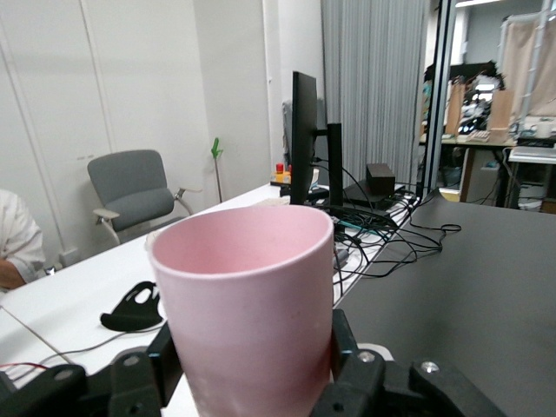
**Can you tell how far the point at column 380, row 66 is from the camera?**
Around 2.31 m.

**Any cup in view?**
Yes

